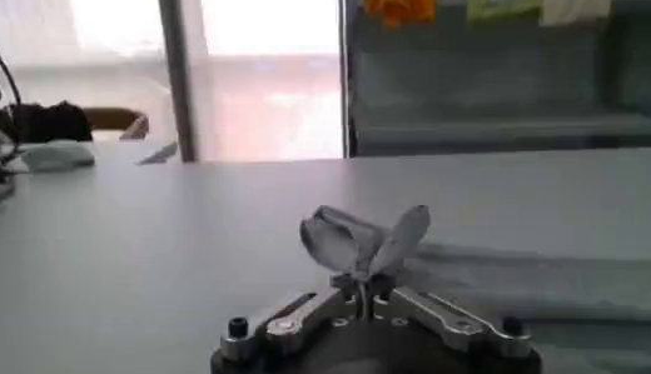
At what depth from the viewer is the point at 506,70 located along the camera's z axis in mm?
1454

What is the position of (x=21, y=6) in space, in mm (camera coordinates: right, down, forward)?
(-1248, -743, 1710)

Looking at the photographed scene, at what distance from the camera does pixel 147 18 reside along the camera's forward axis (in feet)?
5.574

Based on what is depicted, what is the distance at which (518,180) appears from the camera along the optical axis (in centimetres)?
50.6

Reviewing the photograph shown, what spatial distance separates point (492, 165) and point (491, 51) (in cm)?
103.3

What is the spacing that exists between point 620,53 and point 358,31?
904mm

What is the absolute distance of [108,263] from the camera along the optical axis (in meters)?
0.357

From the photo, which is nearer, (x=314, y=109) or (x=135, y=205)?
(x=135, y=205)

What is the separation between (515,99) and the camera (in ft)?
4.879

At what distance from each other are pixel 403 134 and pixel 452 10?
557mm

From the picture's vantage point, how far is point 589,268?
304 mm

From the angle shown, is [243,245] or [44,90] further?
[44,90]

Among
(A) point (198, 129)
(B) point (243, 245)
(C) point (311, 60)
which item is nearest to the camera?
(B) point (243, 245)

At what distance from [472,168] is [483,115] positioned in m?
0.801

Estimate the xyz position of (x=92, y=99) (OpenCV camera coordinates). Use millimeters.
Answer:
(-1019, -384, 1816)

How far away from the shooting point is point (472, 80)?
146.8 centimetres

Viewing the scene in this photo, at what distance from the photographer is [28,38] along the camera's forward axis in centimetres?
174.8

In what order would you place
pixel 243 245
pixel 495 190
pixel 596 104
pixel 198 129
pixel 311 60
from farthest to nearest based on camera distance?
pixel 198 129 → pixel 311 60 → pixel 596 104 → pixel 495 190 → pixel 243 245

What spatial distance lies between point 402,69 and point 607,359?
4.433 ft

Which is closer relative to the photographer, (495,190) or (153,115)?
(495,190)

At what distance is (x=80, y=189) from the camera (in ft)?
1.821

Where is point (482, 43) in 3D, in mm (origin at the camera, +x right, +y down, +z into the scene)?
(554, -507, 1427)

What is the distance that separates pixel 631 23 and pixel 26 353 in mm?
1723
